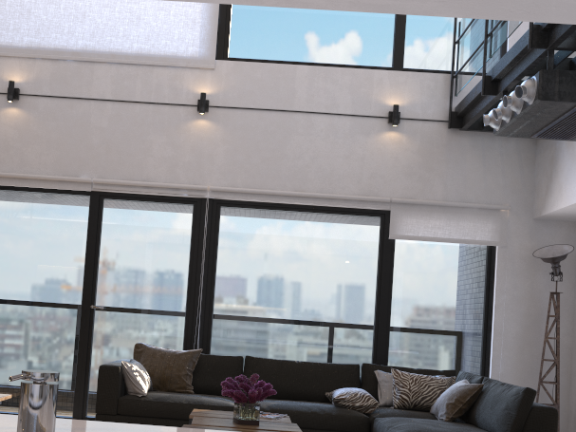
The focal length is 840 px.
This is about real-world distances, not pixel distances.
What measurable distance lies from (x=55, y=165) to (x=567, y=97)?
4.35 meters

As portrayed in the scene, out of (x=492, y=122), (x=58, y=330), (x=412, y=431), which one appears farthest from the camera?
(x=58, y=330)

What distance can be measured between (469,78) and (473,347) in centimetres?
233

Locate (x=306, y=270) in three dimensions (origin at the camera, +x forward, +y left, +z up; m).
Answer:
(7.54, -0.16, -0.49)

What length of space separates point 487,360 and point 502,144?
191 cm

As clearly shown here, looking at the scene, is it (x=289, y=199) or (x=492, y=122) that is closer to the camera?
(x=492, y=122)

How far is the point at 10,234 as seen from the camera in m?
7.45

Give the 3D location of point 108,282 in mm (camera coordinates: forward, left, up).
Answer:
(7453, 1611, -594)

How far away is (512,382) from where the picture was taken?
7406 millimetres

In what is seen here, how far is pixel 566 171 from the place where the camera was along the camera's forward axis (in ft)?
22.6

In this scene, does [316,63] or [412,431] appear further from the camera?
[316,63]

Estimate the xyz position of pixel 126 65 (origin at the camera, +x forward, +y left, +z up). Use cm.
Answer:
(762, 146, 136)

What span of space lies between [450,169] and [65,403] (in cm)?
401

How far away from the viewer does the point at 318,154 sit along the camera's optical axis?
759 cm

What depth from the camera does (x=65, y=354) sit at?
24.1ft

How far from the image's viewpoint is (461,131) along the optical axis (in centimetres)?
767

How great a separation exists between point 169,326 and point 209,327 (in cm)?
36

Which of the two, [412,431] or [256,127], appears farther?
[256,127]

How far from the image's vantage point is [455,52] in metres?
7.69

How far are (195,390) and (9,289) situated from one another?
2015 mm

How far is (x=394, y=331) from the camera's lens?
750cm

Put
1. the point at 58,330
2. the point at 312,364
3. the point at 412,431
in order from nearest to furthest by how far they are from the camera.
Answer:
the point at 412,431
the point at 312,364
the point at 58,330

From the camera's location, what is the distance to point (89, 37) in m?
7.63
